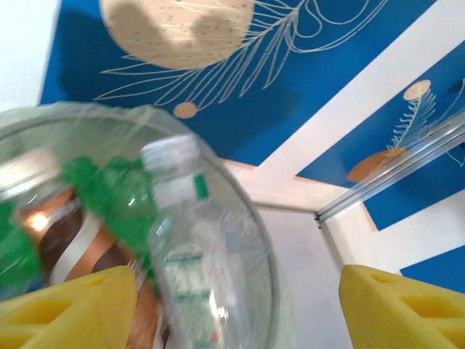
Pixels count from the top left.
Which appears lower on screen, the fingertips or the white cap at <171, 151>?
The fingertips are lower in the photo.

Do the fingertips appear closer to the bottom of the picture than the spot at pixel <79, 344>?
No.

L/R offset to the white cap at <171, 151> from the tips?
Approximately 0.045 m left.

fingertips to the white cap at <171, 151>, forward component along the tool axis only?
0.116 m forward.

